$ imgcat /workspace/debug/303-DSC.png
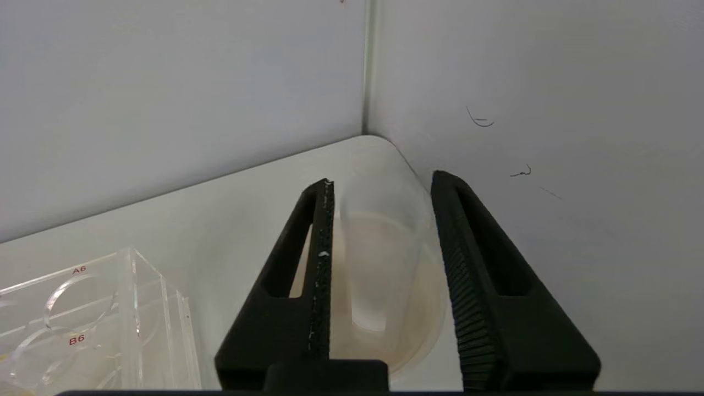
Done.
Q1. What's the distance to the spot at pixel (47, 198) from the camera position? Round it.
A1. about 26 centimetres

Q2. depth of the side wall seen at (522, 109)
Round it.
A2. about 17 centimetres

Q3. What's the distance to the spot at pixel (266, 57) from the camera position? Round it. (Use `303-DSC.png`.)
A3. about 25 centimetres

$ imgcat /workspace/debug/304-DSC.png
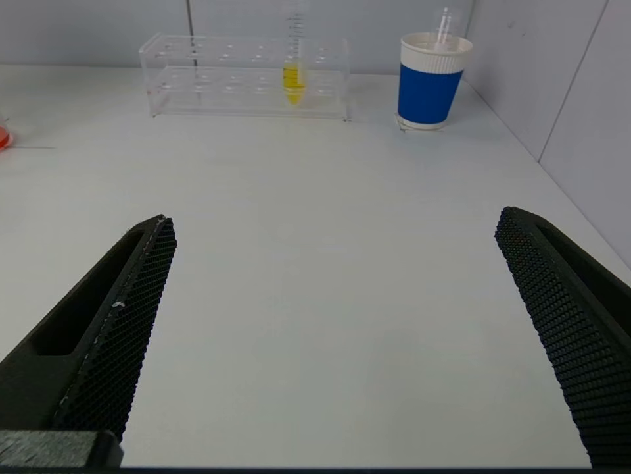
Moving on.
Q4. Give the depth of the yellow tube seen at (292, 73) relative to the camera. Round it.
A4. about 49 centimetres

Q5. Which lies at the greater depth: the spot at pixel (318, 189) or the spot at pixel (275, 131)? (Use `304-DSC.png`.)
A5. the spot at pixel (275, 131)

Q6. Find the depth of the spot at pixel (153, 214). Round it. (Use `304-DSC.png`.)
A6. about 35 centimetres

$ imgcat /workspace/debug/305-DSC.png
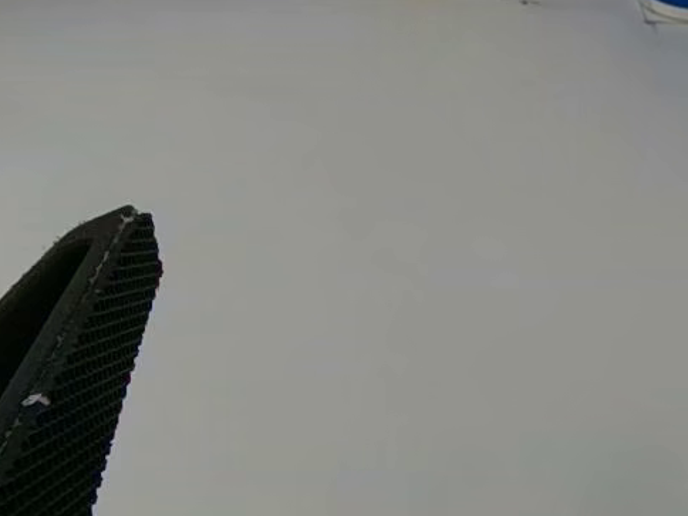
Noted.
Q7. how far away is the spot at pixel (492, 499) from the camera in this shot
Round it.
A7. about 25 centimetres

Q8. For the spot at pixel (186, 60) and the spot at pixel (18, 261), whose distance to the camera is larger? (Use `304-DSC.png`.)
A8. the spot at pixel (186, 60)

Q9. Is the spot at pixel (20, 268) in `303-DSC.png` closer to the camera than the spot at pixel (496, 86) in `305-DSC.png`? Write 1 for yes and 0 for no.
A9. 1

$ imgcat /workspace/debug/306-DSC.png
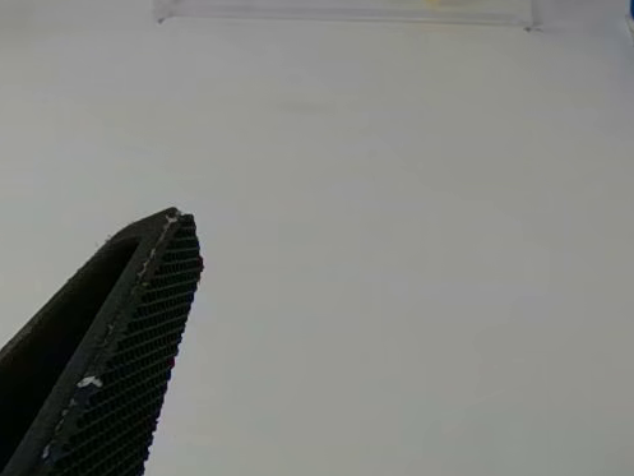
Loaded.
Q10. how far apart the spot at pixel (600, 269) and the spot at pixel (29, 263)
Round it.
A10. about 23 centimetres

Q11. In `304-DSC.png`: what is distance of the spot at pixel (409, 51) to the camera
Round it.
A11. about 46 centimetres

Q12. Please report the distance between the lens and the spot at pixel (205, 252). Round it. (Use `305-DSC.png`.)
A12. about 34 centimetres

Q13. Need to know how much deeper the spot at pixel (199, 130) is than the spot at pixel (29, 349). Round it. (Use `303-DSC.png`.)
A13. about 10 centimetres

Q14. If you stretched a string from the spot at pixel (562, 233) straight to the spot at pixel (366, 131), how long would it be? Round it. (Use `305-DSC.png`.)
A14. about 10 centimetres

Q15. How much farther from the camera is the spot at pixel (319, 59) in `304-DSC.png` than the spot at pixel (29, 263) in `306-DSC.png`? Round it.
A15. 30 centimetres

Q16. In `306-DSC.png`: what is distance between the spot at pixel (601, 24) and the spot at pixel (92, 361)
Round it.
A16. about 49 centimetres

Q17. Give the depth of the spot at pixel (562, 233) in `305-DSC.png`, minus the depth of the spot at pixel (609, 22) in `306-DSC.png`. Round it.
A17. -17 centimetres

